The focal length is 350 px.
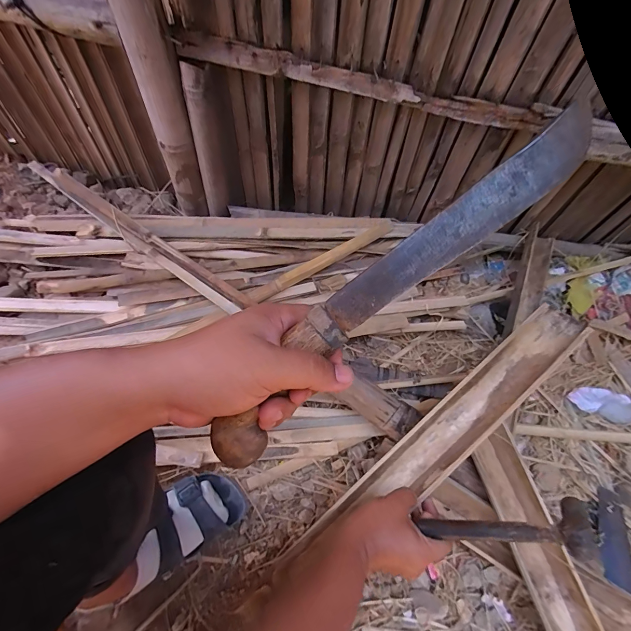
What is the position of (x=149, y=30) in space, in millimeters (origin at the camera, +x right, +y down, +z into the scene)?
(-258, -442, 538)

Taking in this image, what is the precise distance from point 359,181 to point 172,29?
427mm

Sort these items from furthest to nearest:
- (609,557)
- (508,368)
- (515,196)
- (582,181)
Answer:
1. (582,181)
2. (609,557)
3. (508,368)
4. (515,196)

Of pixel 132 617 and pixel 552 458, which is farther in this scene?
pixel 552 458

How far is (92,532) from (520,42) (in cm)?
82.8

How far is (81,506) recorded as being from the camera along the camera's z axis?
10.52 inches

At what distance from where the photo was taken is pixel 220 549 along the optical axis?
0.592 metres

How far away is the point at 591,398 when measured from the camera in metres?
0.710

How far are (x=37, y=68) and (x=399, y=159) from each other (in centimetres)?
74.1

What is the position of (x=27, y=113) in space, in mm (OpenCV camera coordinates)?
(-671, -471, 809)

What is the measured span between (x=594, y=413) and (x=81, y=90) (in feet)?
4.128

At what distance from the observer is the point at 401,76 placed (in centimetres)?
60.0

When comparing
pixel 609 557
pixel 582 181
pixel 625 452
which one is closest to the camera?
pixel 609 557

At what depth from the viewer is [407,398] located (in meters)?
0.701

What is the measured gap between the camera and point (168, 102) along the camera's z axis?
0.624 meters

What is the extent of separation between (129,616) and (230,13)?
96.2 centimetres

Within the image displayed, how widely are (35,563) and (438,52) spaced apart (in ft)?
2.581

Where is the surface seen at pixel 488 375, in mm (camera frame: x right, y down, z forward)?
(263, 92, 528)

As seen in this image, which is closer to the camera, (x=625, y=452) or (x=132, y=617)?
(x=132, y=617)

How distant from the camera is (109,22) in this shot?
538 millimetres

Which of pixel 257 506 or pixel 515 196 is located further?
pixel 257 506

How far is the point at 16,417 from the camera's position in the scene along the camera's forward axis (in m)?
0.201

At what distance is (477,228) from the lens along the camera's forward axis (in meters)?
0.235
